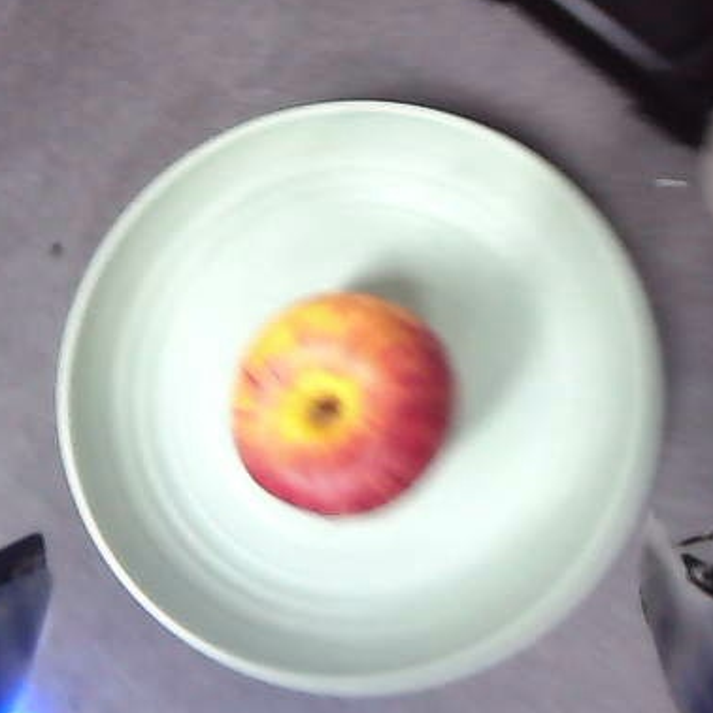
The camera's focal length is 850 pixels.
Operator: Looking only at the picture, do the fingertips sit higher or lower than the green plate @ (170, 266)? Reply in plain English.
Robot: In the picture, the fingertips appear lower than the green plate @ (170, 266).
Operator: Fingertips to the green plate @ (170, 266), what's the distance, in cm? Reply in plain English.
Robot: The gap between the jaw tips and the green plate is about 19.2 centimeters.
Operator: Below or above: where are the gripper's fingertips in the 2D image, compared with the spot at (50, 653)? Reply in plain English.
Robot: The gripper's fingertips appear above the spot at (50, 653) in the 2D image.
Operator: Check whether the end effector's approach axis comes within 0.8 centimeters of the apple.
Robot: No.
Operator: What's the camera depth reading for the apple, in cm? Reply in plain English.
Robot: The range from the camera to the apple is 24.4 centimeters.
